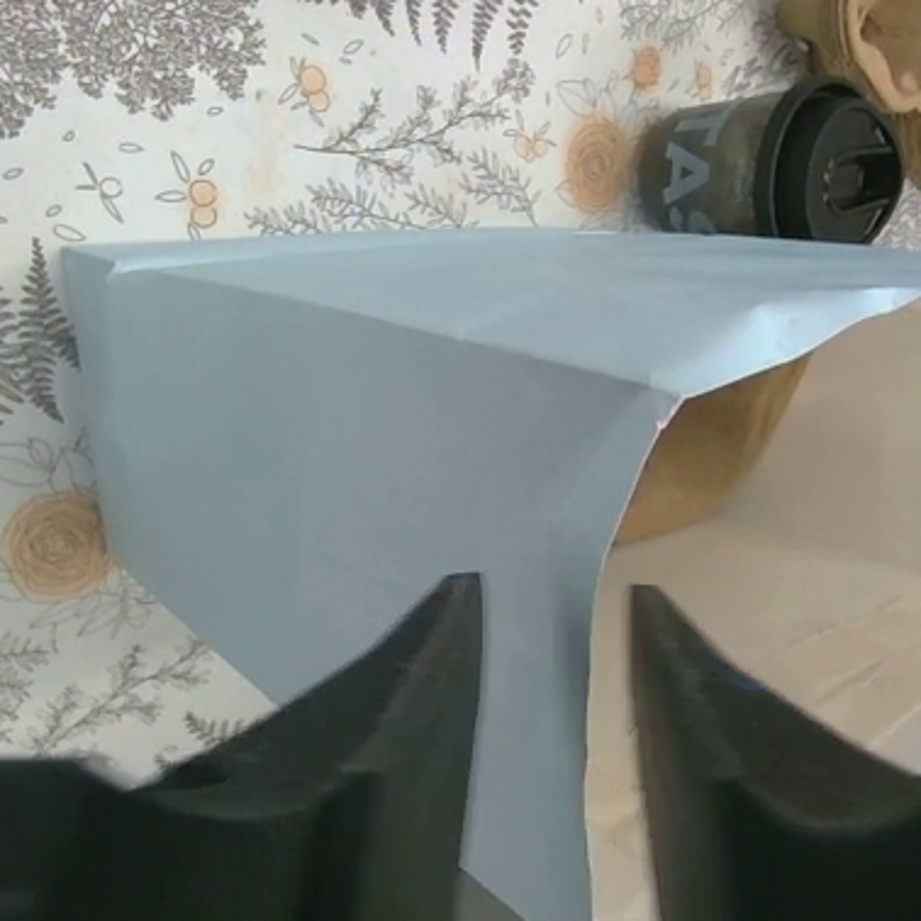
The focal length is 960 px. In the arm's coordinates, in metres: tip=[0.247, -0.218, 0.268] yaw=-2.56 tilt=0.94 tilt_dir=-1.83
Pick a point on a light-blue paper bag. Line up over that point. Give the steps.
Light-blue paper bag: pixel (344, 417)
Spot straight below the gripper: (534, 594)
Gap right in the image ≈ 0.003 m
Gap up in the image ≈ 0.018 m
Image right, in the arm's axes = (cos(yaw), sin(yaw)) = (cos(-2.56), sin(-2.56)) = (-0.836, -0.549)
Image up, in the arm's axes = (-sin(yaw), cos(yaw)) = (0.549, -0.836)
Move = gap right · image right + gap up · image up = 0.003 · (-0.836, -0.549) + 0.018 · (0.549, -0.836) = (0.007, -0.017) m
Goal = tip + move = (0.247, -0.218) + (0.007, -0.017) = (0.254, -0.235) m
Length of the move = √(0.007² + (-0.017)²) = 0.018 m
Lined up already (within 0.02 m)? 0.018 < 0.02, so yes
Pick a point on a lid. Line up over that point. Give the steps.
Lid: pixel (832, 166)
Spot straight below the gripper: (534, 594)
Gap right in the image ≈ 0.296 m
Gap up in the image ≈ 0.068 m
Image right, in the arm's axes = (cos(yaw), sin(yaw)) = (cos(-2.56), sin(-2.56)) = (-0.836, -0.549)
Image up, in the arm's axes = (-sin(yaw), cos(yaw)) = (0.549, -0.836)
Move = gap right · image right + gap up · image up = 0.296 · (-0.836, -0.549) + 0.068 · (0.549, -0.836) = (-0.210, -0.219) m
Goal = tip + move = (0.247, -0.218) + (-0.210, -0.219) = (0.037, -0.437) m
Length of the move = √((-0.210)² + (-0.219)²) = 0.303 m
Lined up already (within 0.02 m)? 0.303 ≥ 0.02, so no
